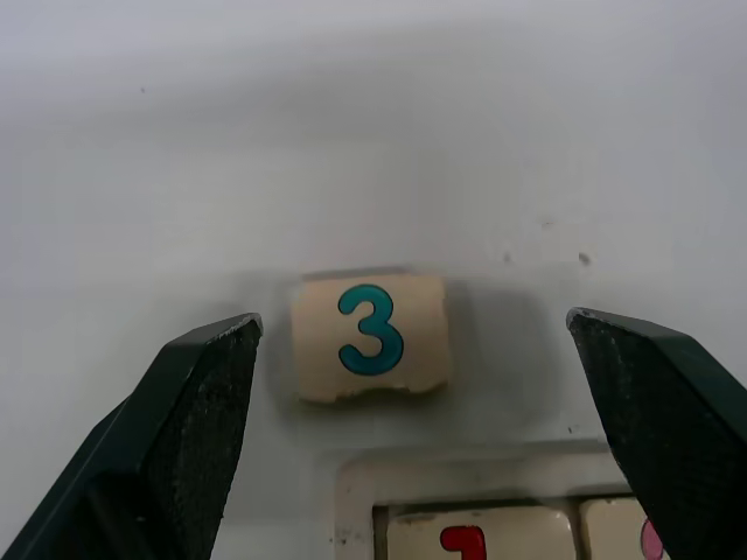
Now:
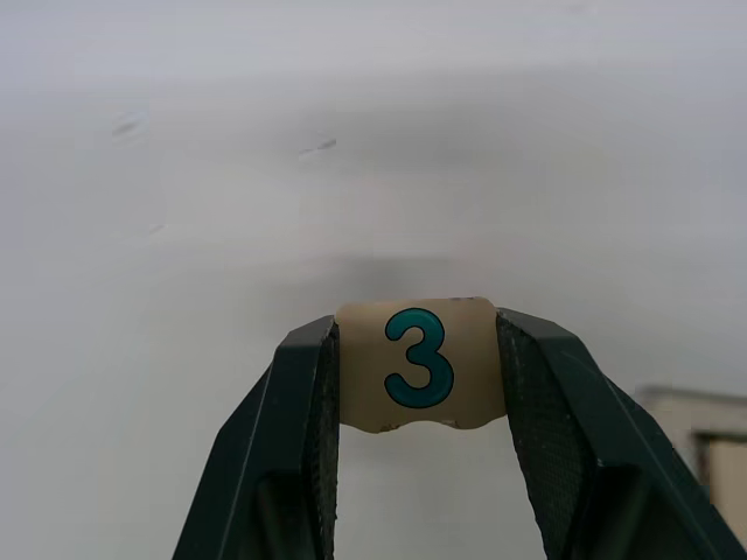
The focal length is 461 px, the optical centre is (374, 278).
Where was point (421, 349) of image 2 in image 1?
moved
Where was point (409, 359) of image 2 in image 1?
moved
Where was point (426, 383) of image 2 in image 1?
moved
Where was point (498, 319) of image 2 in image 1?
on the gripper
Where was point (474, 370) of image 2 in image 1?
moved
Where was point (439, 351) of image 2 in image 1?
moved
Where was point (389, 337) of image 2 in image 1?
moved
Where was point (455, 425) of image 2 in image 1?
on the gripper
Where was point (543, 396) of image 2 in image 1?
on the gripper
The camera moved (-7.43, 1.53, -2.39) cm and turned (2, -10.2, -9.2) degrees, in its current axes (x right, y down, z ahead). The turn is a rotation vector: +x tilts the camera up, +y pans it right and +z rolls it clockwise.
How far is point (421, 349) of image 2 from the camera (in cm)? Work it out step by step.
Match in image 1: it moved, so can't triangulate
Depth by eye ≈ 9.4 cm
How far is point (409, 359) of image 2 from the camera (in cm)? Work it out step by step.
Match in image 1: it moved, so can't triangulate
Depth by eye ≈ 9.3 cm
